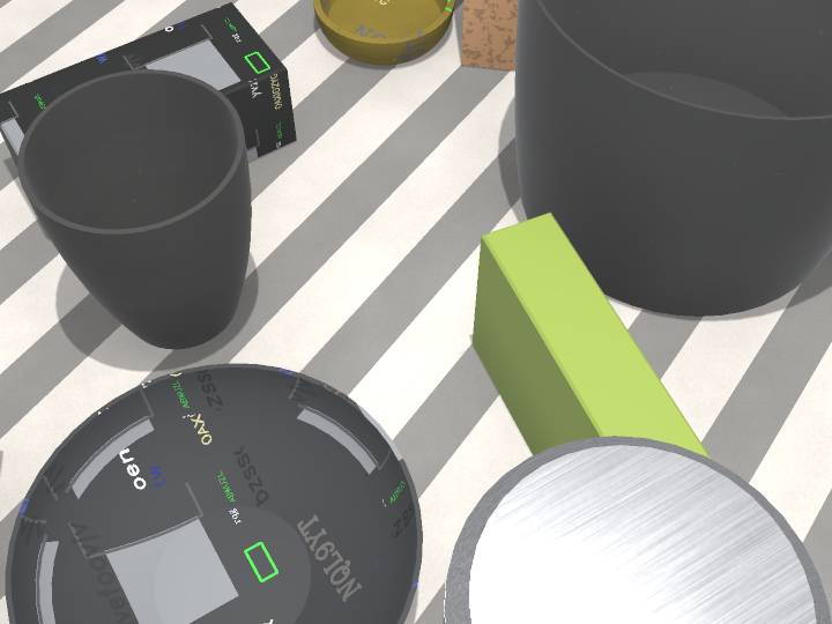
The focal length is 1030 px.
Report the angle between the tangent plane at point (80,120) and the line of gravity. 2°
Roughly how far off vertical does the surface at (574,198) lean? 4°
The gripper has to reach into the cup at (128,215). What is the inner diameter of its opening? 6.0 cm
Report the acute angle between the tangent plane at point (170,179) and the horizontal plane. 80°
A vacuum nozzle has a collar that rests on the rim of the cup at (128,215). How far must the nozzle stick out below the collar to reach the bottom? 6.9 cm
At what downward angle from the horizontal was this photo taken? 56°
